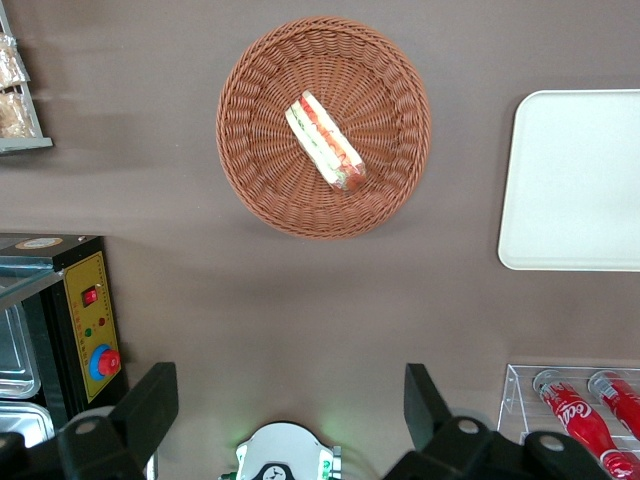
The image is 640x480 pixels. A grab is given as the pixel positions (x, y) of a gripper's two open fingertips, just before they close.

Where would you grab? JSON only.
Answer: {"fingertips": [[306, 163], [350, 130]]}

